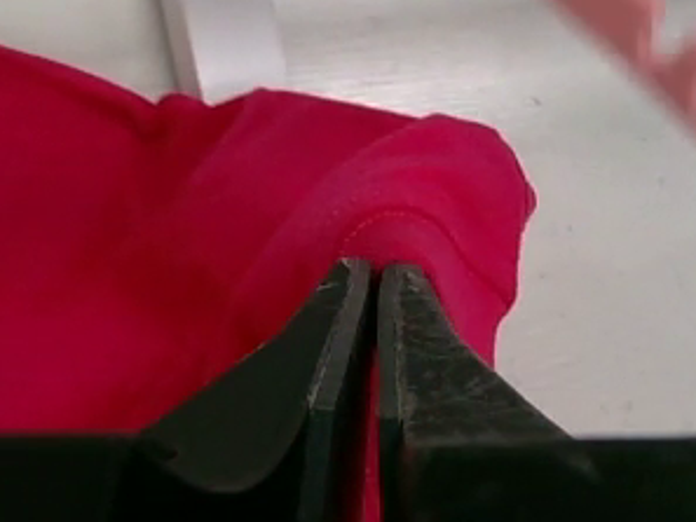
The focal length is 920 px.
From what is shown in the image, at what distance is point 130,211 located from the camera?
0.892 ft

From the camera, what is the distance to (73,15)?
0.923 feet

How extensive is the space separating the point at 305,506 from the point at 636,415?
264 mm

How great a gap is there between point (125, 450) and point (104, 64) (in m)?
0.259

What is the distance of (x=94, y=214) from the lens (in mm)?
271

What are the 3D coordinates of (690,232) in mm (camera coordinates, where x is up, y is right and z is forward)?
(10, 128, 335)

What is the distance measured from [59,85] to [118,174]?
3.1 cm

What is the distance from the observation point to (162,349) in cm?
26.7

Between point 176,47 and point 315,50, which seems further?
point 315,50

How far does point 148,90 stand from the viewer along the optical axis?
28.4cm

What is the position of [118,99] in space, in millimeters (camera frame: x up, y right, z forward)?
(48, -68, 275)

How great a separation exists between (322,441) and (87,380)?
192mm

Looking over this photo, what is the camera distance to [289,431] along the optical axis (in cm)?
8.2

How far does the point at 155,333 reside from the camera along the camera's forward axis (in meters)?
0.268

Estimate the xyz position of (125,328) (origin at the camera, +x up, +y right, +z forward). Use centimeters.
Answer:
(-1.9, -6.3, 26.7)

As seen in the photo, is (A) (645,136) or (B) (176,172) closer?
(B) (176,172)

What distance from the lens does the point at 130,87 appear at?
0.283 meters

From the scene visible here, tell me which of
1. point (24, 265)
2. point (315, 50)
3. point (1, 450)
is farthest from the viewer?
point (315, 50)

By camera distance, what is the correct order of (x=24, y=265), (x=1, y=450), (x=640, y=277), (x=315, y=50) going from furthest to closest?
(x=640, y=277), (x=315, y=50), (x=24, y=265), (x=1, y=450)

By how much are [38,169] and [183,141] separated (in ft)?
0.137

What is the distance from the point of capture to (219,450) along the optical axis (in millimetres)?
77

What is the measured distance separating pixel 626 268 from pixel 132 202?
6.76 inches

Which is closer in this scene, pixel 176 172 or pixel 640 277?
pixel 176 172
